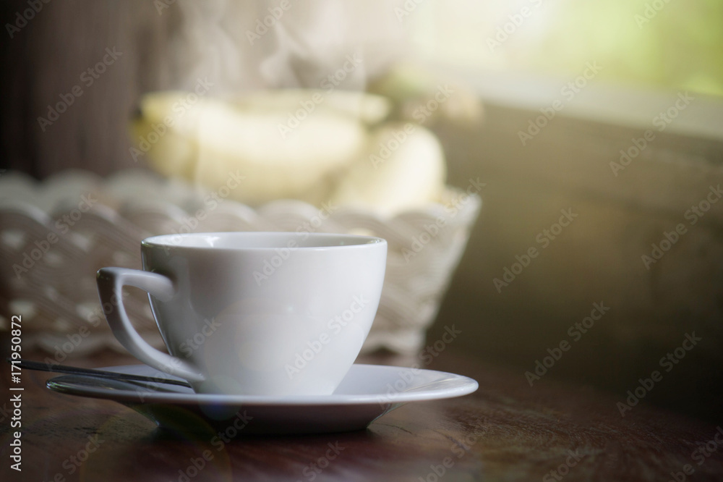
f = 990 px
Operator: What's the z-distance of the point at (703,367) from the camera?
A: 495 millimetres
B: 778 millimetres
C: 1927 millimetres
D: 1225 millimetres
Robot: A
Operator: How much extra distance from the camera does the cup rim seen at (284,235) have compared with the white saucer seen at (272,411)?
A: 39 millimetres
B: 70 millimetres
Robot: B
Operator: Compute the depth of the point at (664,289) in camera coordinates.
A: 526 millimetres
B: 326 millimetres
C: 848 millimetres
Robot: A
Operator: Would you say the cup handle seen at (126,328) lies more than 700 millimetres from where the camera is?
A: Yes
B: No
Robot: B
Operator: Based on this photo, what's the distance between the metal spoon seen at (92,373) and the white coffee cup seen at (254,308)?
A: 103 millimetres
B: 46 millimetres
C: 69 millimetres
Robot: C
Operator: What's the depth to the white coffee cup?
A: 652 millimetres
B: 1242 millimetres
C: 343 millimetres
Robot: C
